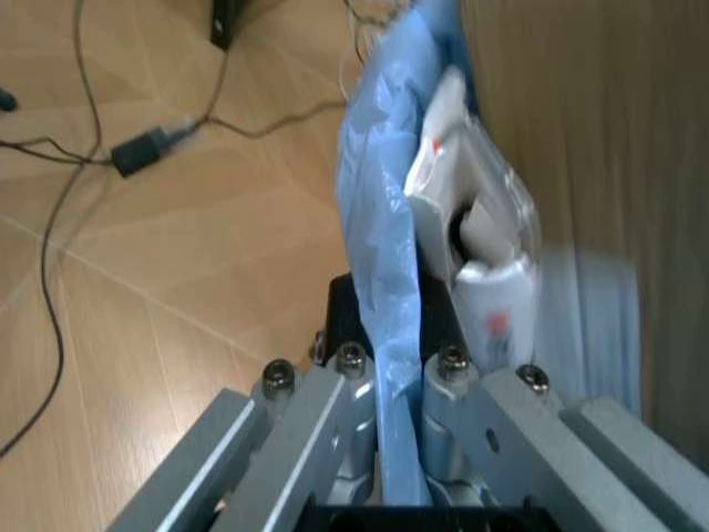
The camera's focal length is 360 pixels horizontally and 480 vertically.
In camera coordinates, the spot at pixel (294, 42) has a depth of 1237 mm.
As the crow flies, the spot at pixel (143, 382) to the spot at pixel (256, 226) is 369 mm.
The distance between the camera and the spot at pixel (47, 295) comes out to 687 mm.
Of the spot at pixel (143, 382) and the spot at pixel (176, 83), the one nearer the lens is the spot at pixel (143, 382).
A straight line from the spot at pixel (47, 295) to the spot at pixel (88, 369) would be 142 mm long.
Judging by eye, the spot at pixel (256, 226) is 915 mm from the camera.
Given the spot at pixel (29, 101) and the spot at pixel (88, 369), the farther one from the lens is the spot at pixel (29, 101).
